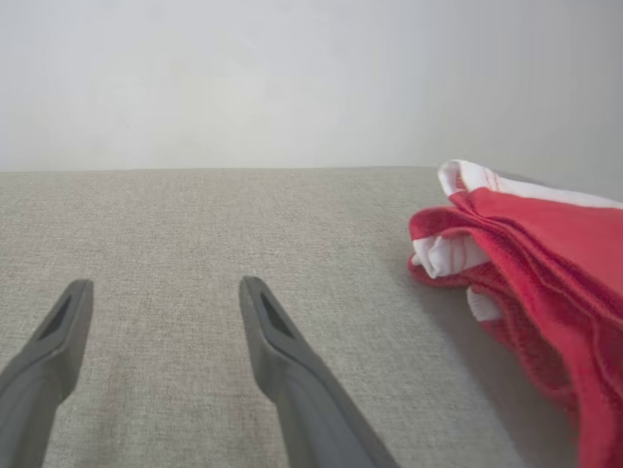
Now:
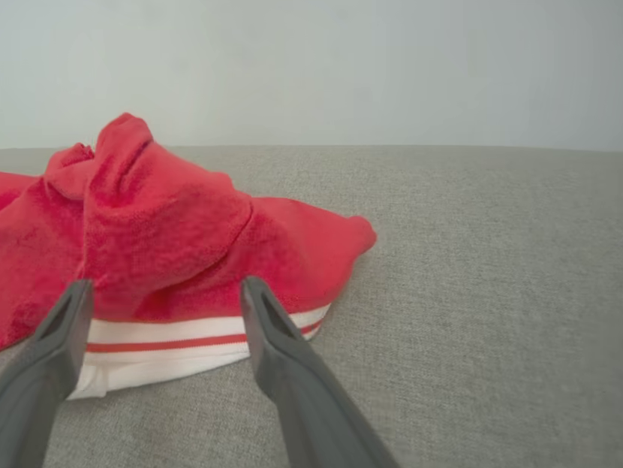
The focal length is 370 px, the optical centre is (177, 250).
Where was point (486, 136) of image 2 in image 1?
[228, 157]
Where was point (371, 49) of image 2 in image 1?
[121, 80]
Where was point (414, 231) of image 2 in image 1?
[83, 254]
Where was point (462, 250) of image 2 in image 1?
[113, 268]
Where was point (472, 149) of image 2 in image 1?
[183, 172]
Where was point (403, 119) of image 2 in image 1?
[161, 143]
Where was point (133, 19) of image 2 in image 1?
out of view
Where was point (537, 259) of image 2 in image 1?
[169, 270]
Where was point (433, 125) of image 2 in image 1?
[186, 148]
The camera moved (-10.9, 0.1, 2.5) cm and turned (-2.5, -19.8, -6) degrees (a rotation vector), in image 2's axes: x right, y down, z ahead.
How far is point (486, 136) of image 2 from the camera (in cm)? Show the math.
In image 1: (228, 157)
Lens distortion: too large to triangulate
Depth by eye ≈ 41.0 cm
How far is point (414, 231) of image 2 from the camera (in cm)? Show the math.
In image 1: (83, 254)
Lens distortion: small
With the camera's turn undone = (83, 254) rotated by (2.5, 19.8, 6) degrees = (214, 235)
Disparity in x = 214 - 414 = -200 px
Pixels from centre = 214 - 177 = 37 px
Depth = (focal length * move right - pixels from centre * move ahead) / disparity = (370 * (-10.9) - 37 * 2.5) / (-200) = (-4033 - 92.5) / (-200) = -4125.5 / (-200) = 20.6 cm
